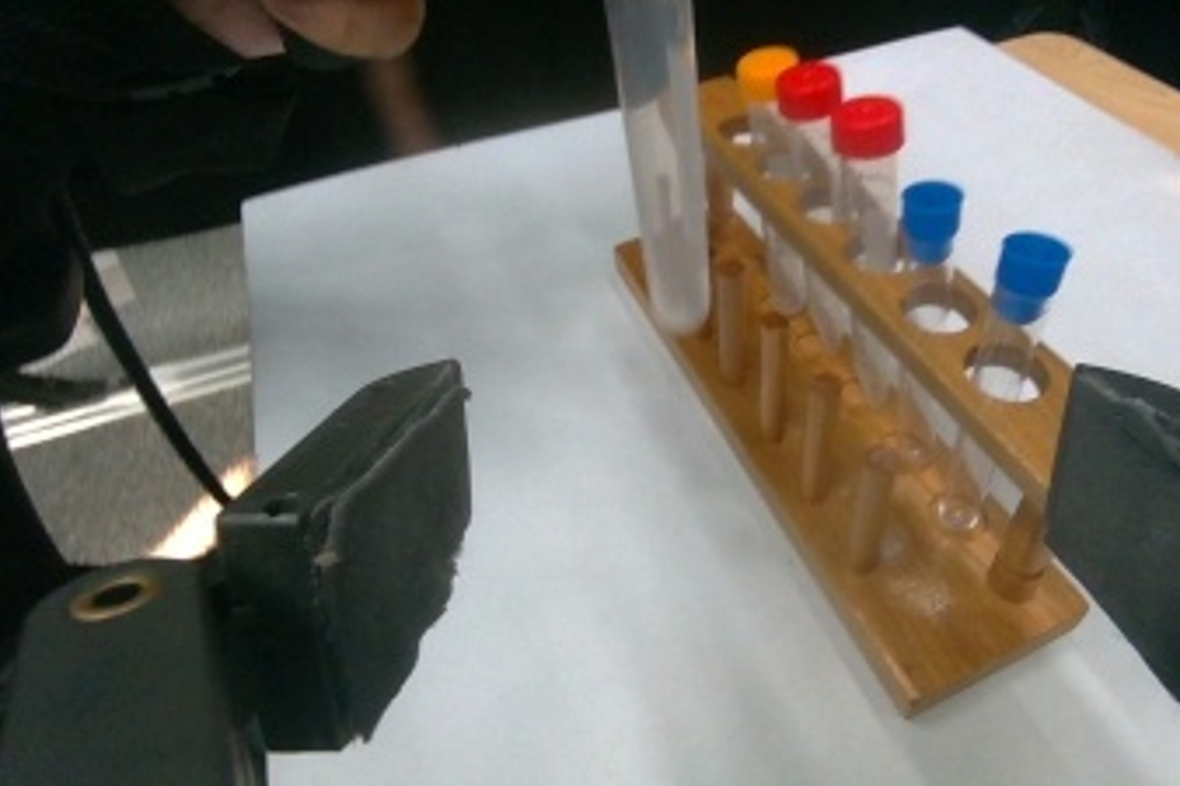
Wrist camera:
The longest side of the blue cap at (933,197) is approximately 0.02 m.
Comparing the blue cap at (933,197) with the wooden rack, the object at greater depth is the wooden rack.
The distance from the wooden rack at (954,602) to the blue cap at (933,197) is 0.12 m.
